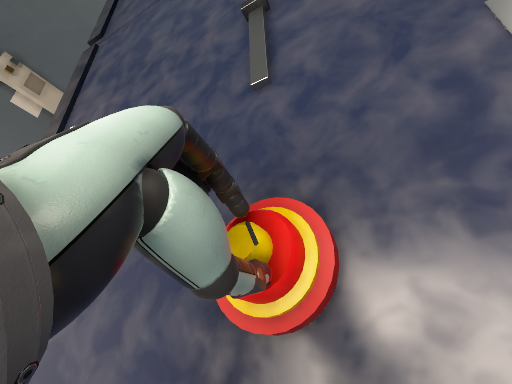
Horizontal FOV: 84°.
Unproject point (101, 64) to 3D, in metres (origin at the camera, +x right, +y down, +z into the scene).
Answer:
(-0.346, -0.285, 0.636)

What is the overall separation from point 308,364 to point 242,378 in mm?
48

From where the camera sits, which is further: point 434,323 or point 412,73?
point 412,73

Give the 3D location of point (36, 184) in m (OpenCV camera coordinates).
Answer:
(-0.046, -0.002, 0.059)

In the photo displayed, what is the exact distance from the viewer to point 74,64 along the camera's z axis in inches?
76.45

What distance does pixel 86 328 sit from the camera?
0.935 feet

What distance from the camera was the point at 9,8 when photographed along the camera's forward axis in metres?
1.63

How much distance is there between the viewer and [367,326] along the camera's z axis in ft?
0.56

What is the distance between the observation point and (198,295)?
11.3cm

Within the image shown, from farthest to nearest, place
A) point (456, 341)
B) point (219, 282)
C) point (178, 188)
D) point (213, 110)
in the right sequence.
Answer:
point (213, 110) > point (456, 341) > point (219, 282) > point (178, 188)

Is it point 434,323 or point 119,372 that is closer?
point 434,323

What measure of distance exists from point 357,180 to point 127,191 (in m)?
0.18

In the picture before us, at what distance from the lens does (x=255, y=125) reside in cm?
29.8

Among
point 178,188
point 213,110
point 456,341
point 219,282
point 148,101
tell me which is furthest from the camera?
point 148,101

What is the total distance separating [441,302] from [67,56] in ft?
7.88

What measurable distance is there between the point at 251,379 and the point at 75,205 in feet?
0.59

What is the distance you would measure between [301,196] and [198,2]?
1.571ft

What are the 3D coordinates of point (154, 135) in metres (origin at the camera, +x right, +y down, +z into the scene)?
(-0.035, -0.020, 0.099)

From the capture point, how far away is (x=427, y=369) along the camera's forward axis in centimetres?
14.9

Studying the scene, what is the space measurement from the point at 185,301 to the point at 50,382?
0.17 m

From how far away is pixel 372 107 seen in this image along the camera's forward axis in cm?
23.7

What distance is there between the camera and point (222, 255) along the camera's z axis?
106 mm

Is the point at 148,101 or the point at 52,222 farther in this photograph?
the point at 148,101
